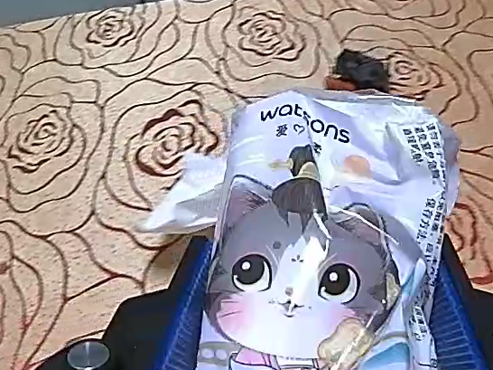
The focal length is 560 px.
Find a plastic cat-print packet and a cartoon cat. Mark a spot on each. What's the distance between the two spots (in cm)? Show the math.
Plastic cat-print packet: pixel (317, 349), depth ≈ 9.0 cm
Cartoon cat: pixel (302, 279), depth ≈ 9.6 cm
Difference in the image plane ≈ 1.1 cm
Depth difference = 9.6 - 9.0 = 0.6 cm
Straight-line distance = √(difference in the image plane² + depth difference²) = √(1.1² + 0.6²) = 1.3 cm
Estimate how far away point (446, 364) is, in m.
0.090
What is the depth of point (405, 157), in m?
0.110
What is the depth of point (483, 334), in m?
0.082
